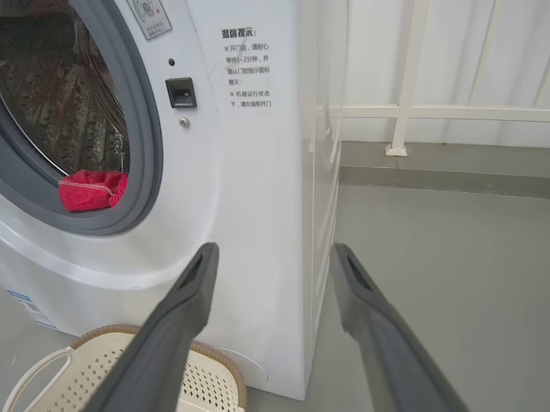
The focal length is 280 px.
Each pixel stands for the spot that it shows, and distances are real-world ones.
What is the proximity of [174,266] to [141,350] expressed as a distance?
0.942 ft

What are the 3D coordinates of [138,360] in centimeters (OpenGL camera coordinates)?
(-3.0, -3.4, -5.7)

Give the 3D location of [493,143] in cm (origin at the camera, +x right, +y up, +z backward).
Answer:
(84.9, 24.2, -112.3)

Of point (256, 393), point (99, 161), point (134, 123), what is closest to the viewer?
point (134, 123)

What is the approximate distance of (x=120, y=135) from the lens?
2.211 ft

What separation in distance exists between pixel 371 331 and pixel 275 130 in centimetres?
15.8

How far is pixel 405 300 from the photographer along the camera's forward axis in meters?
0.60

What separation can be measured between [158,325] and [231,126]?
166mm

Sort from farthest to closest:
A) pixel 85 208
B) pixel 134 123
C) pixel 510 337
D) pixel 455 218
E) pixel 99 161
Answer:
pixel 455 218, pixel 99 161, pixel 510 337, pixel 85 208, pixel 134 123

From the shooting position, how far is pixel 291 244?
0.823 ft

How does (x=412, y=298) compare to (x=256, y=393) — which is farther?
(x=412, y=298)

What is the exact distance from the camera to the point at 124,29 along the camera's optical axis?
21.4cm

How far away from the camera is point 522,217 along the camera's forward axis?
32.67 inches

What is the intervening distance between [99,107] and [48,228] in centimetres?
38.7

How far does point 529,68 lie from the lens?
94.9 cm

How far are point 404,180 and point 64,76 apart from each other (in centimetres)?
101.1

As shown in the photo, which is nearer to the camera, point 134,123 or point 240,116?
point 240,116

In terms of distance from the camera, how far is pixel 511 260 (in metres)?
0.68

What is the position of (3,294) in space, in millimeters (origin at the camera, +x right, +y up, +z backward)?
(-734, -237, -690)

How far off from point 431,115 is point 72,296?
3.884 ft

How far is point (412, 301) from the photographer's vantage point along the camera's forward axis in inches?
23.57

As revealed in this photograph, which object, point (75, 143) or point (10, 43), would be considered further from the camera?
point (75, 143)

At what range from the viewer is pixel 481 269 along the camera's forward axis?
0.67m
